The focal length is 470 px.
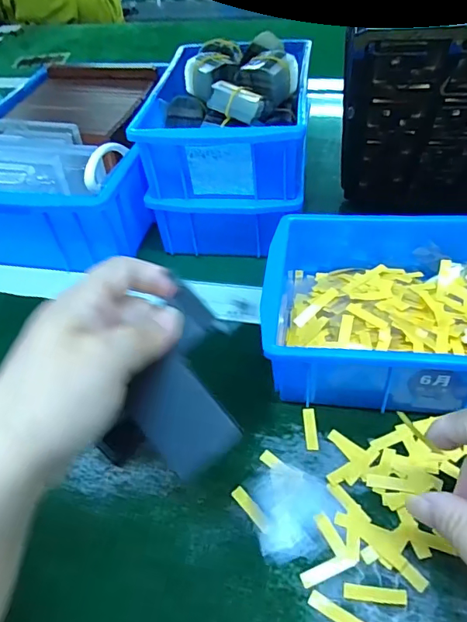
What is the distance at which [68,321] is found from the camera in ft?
0.664

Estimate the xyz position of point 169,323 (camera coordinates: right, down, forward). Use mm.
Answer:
(-32, 6, 236)

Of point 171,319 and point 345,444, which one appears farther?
point 345,444

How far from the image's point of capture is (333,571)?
24.3cm

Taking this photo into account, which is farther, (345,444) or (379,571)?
(345,444)

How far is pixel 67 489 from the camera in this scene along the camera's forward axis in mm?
288

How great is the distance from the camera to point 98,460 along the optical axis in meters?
0.300

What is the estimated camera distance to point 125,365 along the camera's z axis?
0.200 meters

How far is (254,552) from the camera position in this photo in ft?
0.833

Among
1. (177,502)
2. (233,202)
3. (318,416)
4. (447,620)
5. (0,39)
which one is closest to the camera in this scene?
(447,620)

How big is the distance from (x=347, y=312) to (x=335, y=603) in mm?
174

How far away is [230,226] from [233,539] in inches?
9.78

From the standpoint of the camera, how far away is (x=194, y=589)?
245 mm

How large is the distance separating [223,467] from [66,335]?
0.462 ft

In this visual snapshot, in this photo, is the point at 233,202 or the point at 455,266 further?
the point at 233,202

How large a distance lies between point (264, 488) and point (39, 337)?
0.157m

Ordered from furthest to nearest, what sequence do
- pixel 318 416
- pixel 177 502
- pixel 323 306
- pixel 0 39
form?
pixel 0 39
pixel 323 306
pixel 318 416
pixel 177 502

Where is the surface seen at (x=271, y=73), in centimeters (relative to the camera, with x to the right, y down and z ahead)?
(3.1, -18.9, 37.7)

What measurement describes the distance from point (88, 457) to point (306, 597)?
0.502ft

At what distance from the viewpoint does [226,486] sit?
0.279m

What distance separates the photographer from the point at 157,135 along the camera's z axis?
0.354 metres

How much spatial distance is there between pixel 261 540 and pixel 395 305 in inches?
6.89

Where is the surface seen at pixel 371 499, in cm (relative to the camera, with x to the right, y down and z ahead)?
(7.8, 10.6, 26.8)
